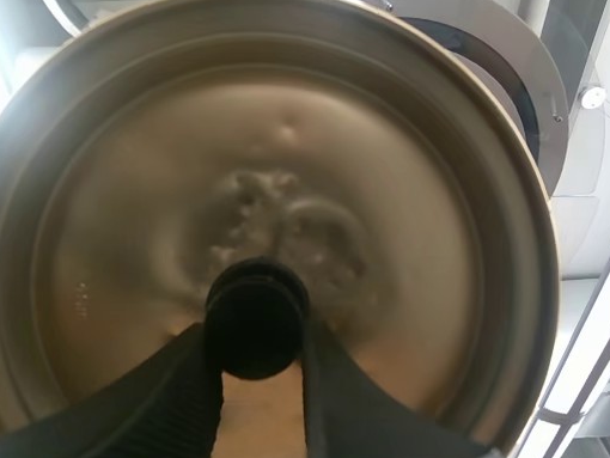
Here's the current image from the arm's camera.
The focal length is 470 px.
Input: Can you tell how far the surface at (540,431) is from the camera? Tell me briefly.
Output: Estimated at 6.2 ft.
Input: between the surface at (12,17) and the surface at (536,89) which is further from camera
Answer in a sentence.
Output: The surface at (12,17) is the farther one.
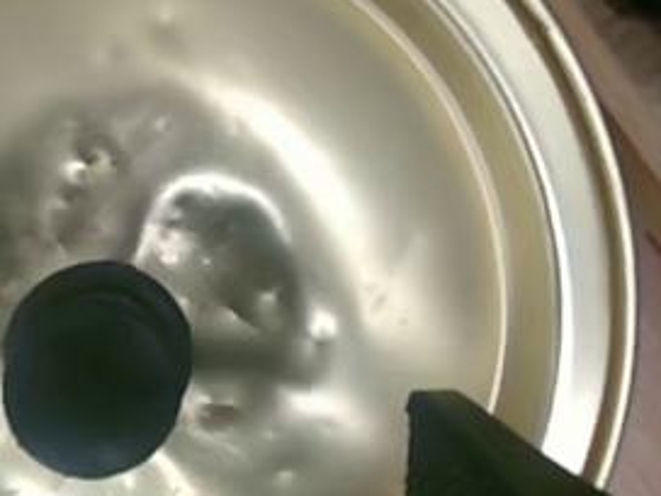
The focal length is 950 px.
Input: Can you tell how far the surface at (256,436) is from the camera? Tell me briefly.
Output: Estimated at 0.5 ft.
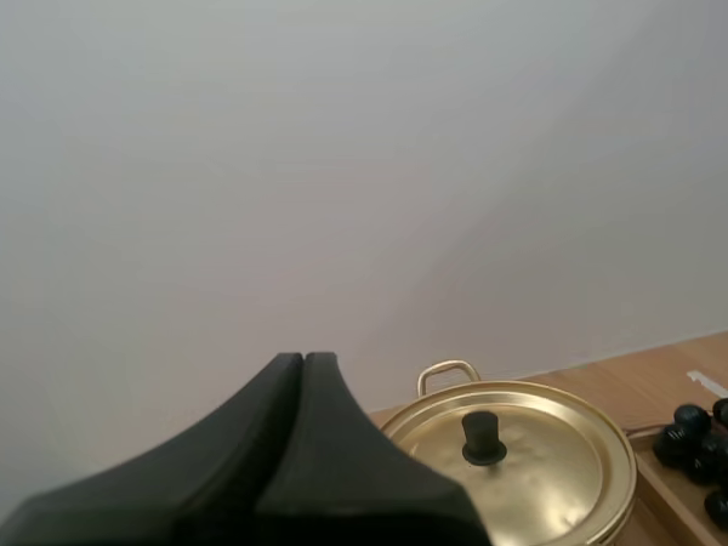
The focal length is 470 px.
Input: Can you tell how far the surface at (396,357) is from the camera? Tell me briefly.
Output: Estimated at 1.7 ft.
